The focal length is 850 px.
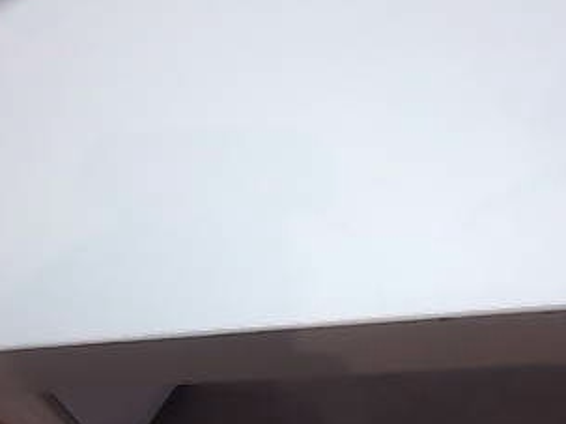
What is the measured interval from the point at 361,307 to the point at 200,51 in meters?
0.15

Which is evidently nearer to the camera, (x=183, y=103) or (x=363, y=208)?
(x=363, y=208)

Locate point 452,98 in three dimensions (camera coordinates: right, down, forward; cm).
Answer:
(5.5, -3.7, 27.5)

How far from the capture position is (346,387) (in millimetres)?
1099

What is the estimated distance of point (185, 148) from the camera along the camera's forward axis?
29.5 cm

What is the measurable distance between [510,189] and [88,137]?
157 mm

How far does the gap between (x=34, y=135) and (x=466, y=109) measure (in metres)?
0.16

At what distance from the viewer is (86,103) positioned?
1.087ft

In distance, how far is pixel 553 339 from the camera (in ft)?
0.71

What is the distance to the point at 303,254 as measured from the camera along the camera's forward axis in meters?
0.25

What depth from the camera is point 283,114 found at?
11.55 inches

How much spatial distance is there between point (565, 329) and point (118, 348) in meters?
0.12

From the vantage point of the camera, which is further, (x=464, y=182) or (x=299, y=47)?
(x=299, y=47)

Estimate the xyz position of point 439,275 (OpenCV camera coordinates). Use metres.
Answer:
(0.042, 0.017, 0.227)

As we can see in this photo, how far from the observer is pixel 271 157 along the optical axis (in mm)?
279

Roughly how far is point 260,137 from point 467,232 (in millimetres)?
86

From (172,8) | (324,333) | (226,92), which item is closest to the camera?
(324,333)

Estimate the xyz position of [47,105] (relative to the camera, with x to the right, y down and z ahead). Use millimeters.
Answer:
(-93, -42, 338)

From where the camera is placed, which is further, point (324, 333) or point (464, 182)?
point (464, 182)

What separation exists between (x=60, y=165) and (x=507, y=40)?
0.531 ft

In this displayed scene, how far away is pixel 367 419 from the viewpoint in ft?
3.46

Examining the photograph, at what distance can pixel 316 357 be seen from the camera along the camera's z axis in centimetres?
23.5

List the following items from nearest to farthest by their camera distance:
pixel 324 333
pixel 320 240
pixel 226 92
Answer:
pixel 324 333
pixel 320 240
pixel 226 92
